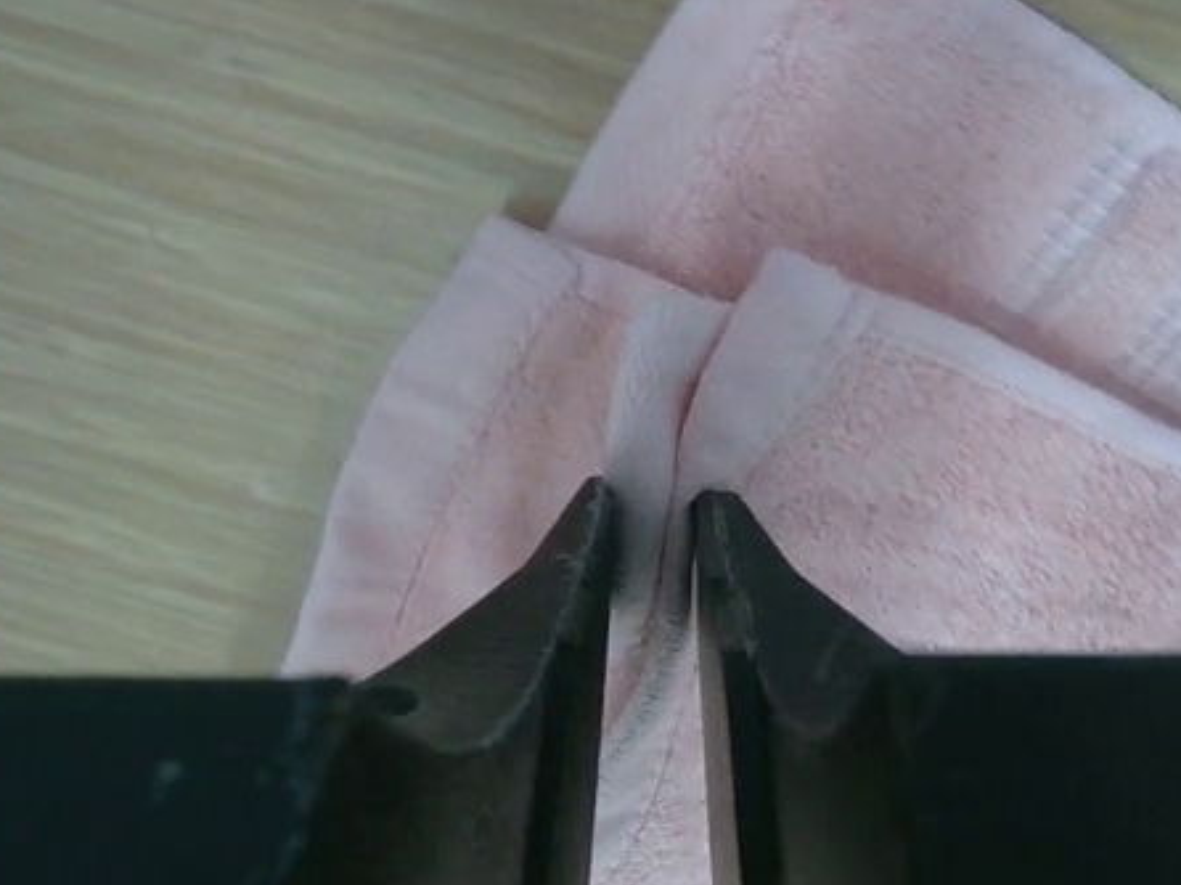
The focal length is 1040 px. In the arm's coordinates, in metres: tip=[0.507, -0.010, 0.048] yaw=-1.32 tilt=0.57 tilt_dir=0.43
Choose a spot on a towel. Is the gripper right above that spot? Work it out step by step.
Towel: pixel (846, 99)
Going straight down, the gripper lands at: (673, 470)
Gap right in the image ≈ 0.025 m
Gap up in the image ≈ 0.056 m
Image right, in the arm's axes = (cos(yaw), sin(yaw)) = (cos(-1.32), sin(-1.32)) = (0.248, -0.969)
Image up, in the arm's axes = (-sin(yaw), cos(yaw)) = (0.969, 0.248)
Move = gap right · image right + gap up · image up = 0.025 · (0.248, -0.969) + 0.056 · (0.969, 0.248) = (0.060, -0.010) m
Target = tip + move = (0.507, -0.010) + (0.060, -0.010) = (0.567, -0.020) m
Distance to move = √(0.060² + (-0.010)²) = 0.061 m
Lined up (within 0.02 m)? 0.061 ≥ 0.02, so no
